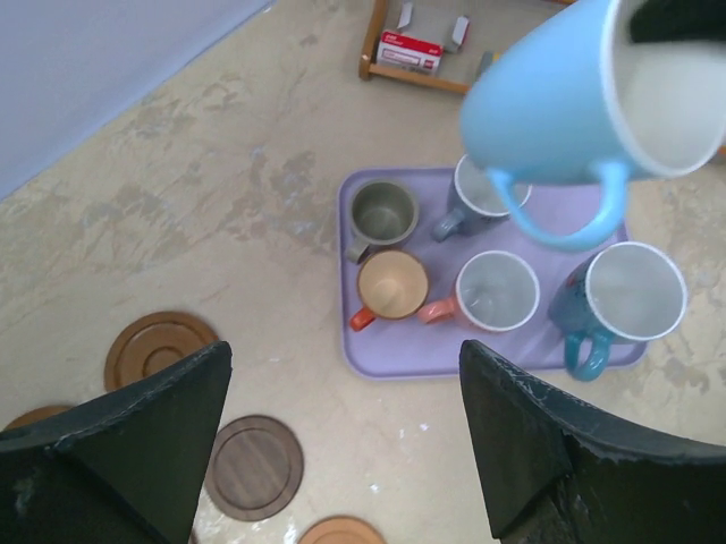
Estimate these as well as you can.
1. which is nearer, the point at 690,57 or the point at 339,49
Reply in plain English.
Between the point at 690,57 and the point at 339,49, the one closer to the camera is the point at 690,57.
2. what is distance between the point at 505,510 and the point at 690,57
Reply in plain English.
The straight-line distance between the point at 505,510 and the point at 690,57 is 20.8 cm.
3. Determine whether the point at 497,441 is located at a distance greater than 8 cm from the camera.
Yes.
